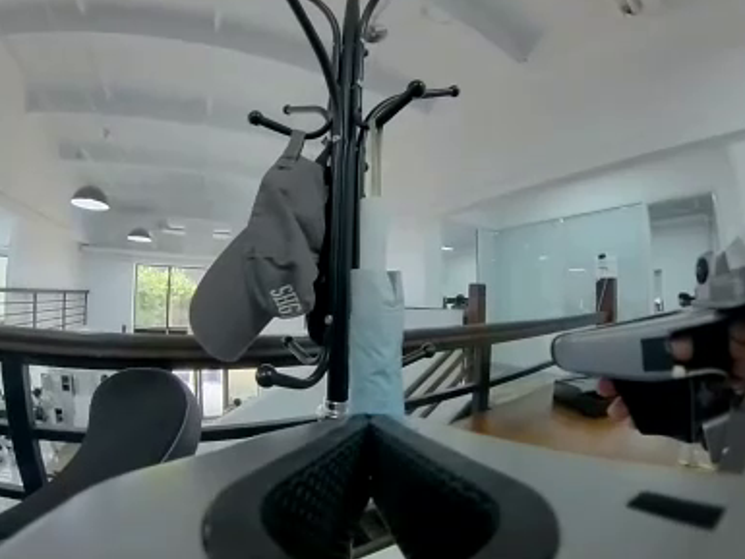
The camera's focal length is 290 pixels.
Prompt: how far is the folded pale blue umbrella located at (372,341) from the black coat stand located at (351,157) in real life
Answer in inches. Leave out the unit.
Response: 9.6

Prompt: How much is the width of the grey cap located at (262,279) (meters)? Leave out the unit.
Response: 0.101

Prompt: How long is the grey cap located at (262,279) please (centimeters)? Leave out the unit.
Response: 25.3

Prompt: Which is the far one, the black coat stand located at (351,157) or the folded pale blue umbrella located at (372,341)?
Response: black coat stand

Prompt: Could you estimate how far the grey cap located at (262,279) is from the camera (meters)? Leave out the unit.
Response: 0.300

